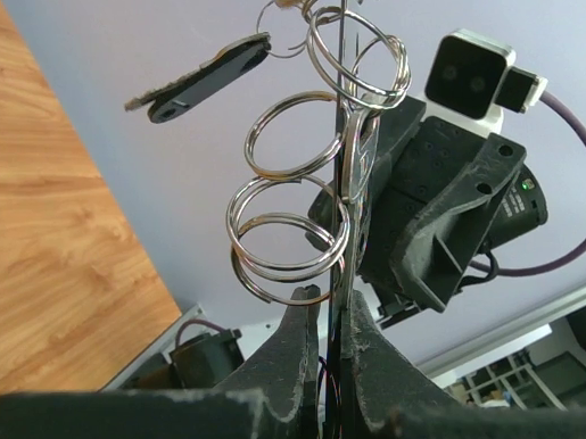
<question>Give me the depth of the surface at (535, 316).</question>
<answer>Relative to the camera, the surface at (535, 316) sits at a depth of 82.1 centimetres.</answer>
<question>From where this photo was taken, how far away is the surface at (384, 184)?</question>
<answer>From where the picture was taken, the surface at (384, 184) is about 26.6 centimetres away.</answer>
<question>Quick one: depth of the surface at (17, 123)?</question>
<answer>Seen from the camera, the surface at (17, 123) lies at a depth of 68.8 centimetres.</answer>
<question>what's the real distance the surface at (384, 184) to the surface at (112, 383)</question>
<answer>The vector from the surface at (384, 184) to the surface at (112, 383) has a length of 46.8 centimetres.</answer>
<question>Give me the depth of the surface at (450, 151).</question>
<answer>The z-distance from the camera to the surface at (450, 151) is 27.0 centimetres.</answer>
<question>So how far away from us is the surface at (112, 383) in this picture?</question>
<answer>The distance from the camera to the surface at (112, 383) is 59.0 centimetres.</answer>
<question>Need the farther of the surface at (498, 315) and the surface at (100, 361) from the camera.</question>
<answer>Between the surface at (498, 315) and the surface at (100, 361), the object deeper in the scene is the surface at (498, 315).</answer>
